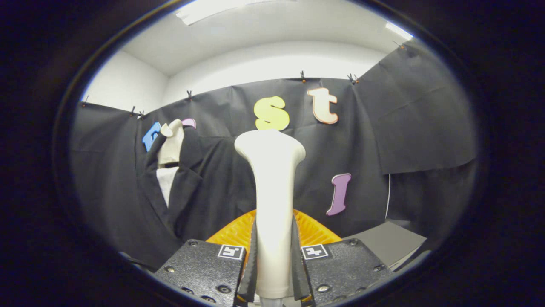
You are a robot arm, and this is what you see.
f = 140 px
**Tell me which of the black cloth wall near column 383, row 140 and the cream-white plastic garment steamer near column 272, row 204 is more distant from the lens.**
black cloth wall

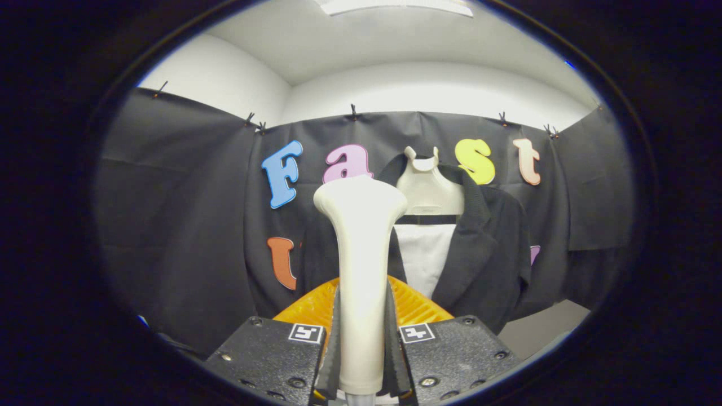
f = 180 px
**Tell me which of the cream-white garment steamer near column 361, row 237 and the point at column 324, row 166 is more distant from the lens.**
point at column 324, row 166

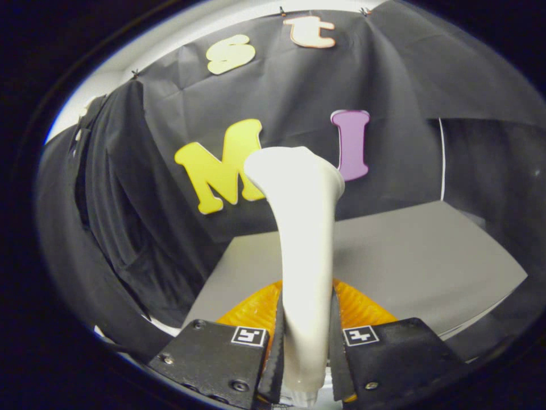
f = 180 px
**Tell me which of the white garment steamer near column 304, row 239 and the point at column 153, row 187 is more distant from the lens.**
point at column 153, row 187

